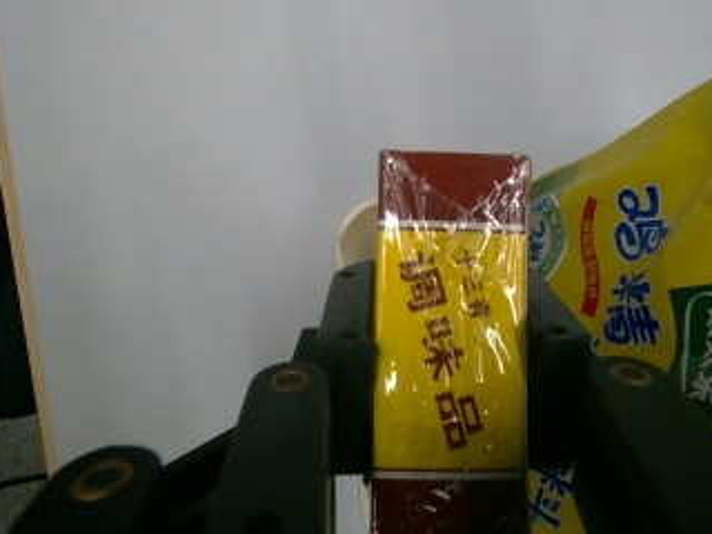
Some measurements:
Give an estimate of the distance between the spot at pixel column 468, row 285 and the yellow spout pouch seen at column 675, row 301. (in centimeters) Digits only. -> 7.3
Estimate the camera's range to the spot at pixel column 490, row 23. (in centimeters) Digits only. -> 27.8
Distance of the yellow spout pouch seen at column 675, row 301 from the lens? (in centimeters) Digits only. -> 11.7
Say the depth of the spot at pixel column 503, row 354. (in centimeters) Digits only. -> 7.9
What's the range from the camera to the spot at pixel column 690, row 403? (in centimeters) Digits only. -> 6.1
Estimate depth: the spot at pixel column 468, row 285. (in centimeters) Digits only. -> 8.0
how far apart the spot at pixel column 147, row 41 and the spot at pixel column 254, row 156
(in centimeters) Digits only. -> 8.2
